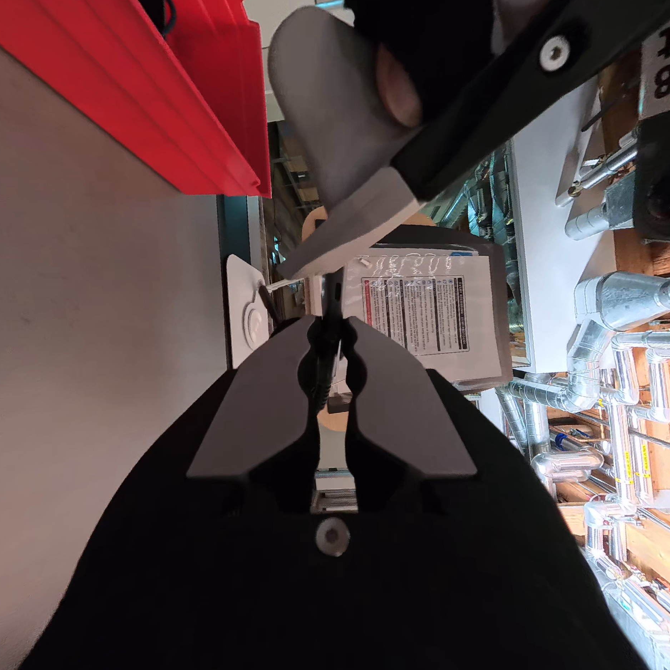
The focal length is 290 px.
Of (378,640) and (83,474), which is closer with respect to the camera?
(378,640)

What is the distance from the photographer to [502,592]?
0.043 metres

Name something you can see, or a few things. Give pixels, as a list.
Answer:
- black cable plug (324, 350)

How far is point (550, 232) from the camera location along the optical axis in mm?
2560

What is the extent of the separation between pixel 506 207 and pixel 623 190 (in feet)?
4.814

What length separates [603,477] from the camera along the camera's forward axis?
2.857 metres

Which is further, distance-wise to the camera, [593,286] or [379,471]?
[593,286]

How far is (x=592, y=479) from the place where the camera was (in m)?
2.917

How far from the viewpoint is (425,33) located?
0.067m

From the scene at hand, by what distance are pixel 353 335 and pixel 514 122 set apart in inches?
3.00

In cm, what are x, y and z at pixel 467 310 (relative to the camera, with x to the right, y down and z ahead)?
(22.1, -3.9, 47.7)

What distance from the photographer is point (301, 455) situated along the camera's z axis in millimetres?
70

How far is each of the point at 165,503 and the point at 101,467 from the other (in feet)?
0.720

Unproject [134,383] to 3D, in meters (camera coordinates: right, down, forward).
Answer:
(-0.175, 0.043, 0.251)

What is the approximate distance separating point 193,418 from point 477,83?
0.363 feet

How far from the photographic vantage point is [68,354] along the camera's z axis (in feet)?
0.648

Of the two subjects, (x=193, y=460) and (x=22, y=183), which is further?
(x=22, y=183)

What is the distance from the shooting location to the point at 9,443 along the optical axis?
0.162 m
